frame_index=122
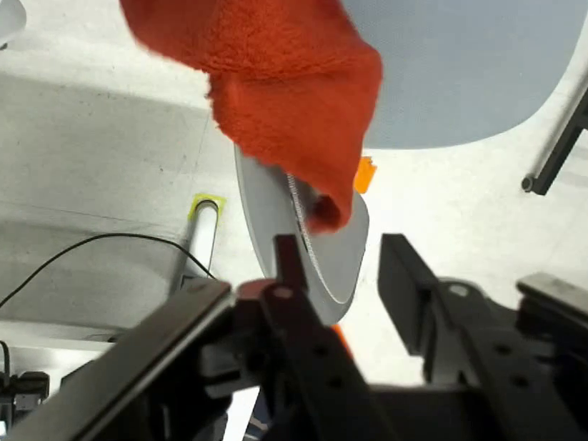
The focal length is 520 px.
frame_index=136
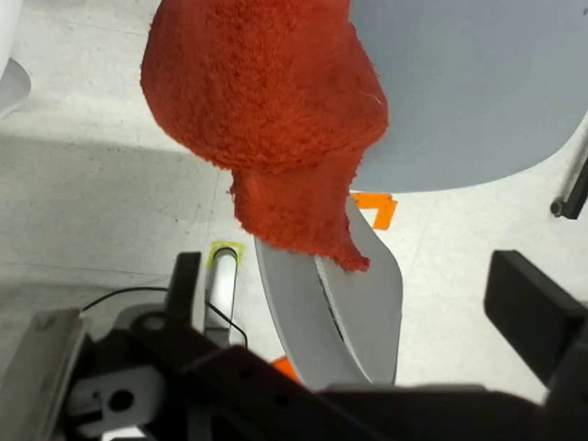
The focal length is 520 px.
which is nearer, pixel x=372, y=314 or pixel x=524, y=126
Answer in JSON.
{"answer": "pixel x=372, y=314"}
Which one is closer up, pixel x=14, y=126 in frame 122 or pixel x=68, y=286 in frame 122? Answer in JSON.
{"answer": "pixel x=14, y=126 in frame 122"}
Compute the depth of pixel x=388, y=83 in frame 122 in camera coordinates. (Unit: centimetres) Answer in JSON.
{"answer_cm": 77}
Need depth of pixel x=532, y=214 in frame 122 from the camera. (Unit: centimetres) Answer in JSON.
{"answer_cm": 161}
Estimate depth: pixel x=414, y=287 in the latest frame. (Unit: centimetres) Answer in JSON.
{"answer_cm": 151}
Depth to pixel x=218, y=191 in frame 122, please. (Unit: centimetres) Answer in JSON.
{"answer_cm": 139}
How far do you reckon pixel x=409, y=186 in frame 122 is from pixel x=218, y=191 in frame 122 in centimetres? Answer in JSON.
{"answer_cm": 52}
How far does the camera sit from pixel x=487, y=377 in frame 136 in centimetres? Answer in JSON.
{"answer_cm": 170}
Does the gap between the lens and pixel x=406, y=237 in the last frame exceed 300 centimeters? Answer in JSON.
{"answer": false}
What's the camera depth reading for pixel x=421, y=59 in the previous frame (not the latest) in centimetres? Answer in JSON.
{"answer_cm": 76}
